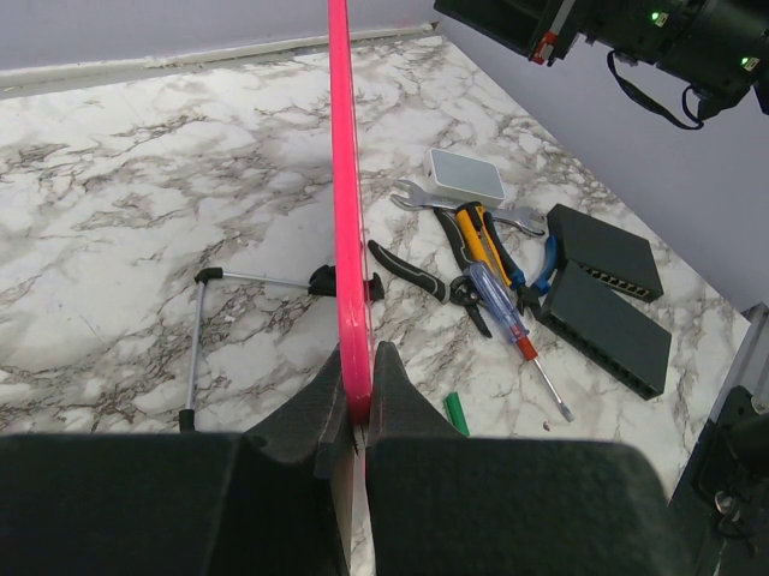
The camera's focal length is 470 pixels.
Which object, the small white box or the green marker near (452, 402), has more distance to the camera? The small white box
I'm curious how long the small white box is. Answer in centimeters. A rough figure will do. Don't use digits. Eleven centimetres
What's the camera depth reading for the wrench? Answer in centimeters. A rough figure will do. Don't use digits. Sixty-three centimetres
